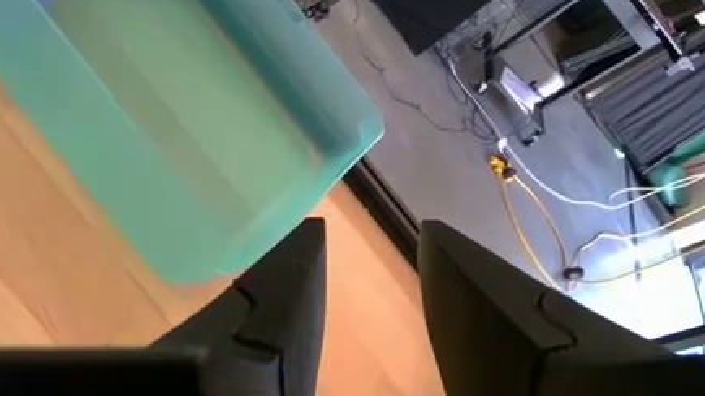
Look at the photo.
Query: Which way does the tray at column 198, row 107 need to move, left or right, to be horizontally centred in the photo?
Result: right
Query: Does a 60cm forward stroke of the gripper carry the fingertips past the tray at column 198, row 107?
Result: yes
